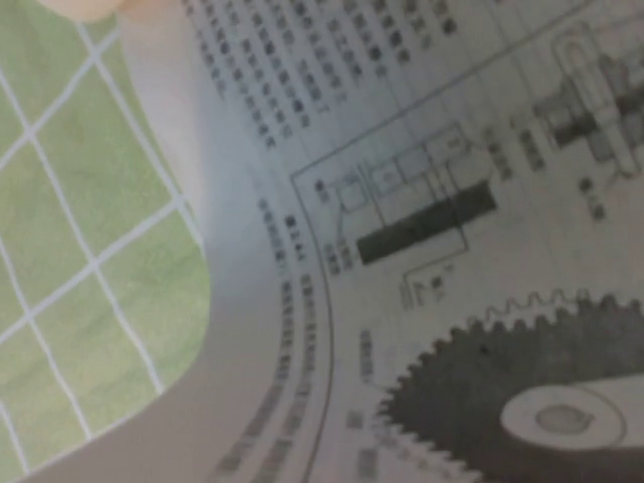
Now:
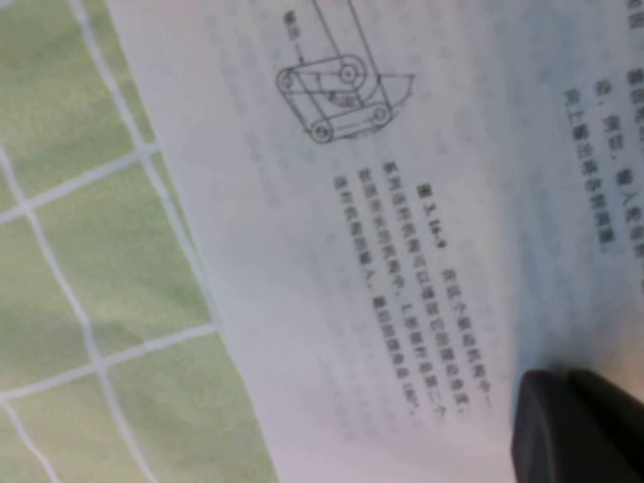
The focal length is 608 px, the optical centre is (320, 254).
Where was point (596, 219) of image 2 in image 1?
out of view
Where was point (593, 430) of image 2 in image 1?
on the gripper
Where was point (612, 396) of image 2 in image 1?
on the gripper
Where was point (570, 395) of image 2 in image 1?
on the gripper
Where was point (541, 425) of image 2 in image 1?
on the gripper
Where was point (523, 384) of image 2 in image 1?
on the gripper
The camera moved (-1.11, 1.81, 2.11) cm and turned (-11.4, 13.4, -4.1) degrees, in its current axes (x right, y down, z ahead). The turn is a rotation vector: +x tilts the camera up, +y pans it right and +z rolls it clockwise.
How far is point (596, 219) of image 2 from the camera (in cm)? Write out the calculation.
Match in image 1: out of view, so can't triangulate
Estimated depth ≈ 11.7 cm
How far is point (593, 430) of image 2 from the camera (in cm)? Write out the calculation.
Match in image 1: it moves with the camera, so can't triangulate
Estimated depth ≈ 9.3 cm
